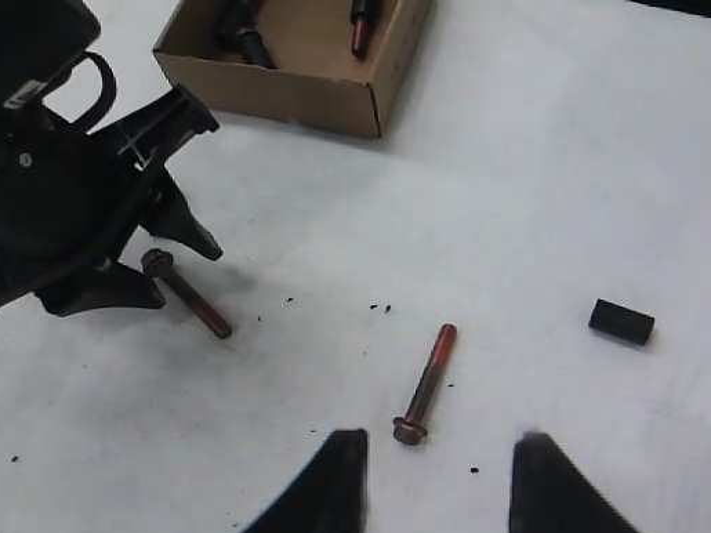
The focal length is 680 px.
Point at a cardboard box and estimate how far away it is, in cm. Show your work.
Position in the image: (268, 86)
Opposite edges: (162, 69), (406, 69)
Apparent span = 406 − 162 = 244 px
Actual span ≈ 16.2 cm
Distance from the camera = focal length × actual span ÷ apparent span = 680 × 16.2 ÷ 244 = 45.1 cm
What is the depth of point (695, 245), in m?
0.423
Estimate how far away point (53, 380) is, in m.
0.404
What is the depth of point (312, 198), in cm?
44.9
